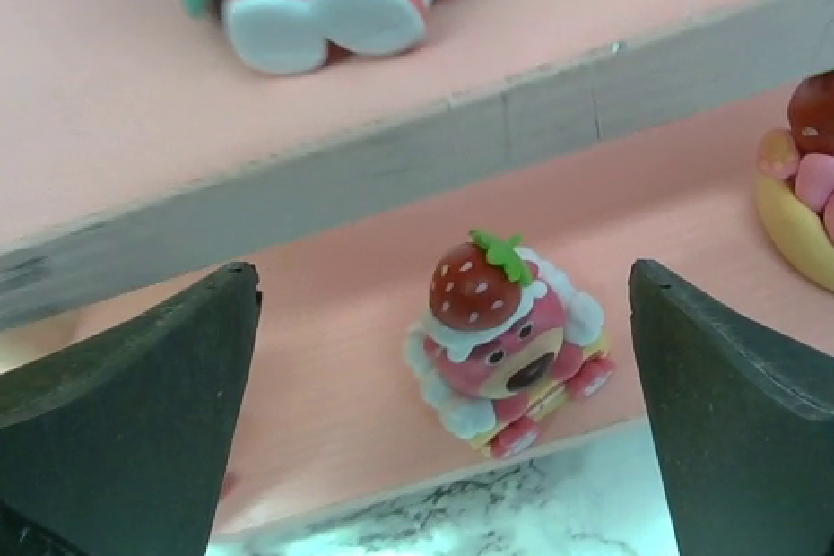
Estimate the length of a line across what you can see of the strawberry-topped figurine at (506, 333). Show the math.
Physical size: about 5.0 cm
Opposite edges: (426, 401), (569, 282)
Size in the image = sqrt((569 - 426)^2 + (401 - 282)^2) = 186 px
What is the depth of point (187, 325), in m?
0.112
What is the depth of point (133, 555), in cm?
9.4
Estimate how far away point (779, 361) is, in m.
0.090
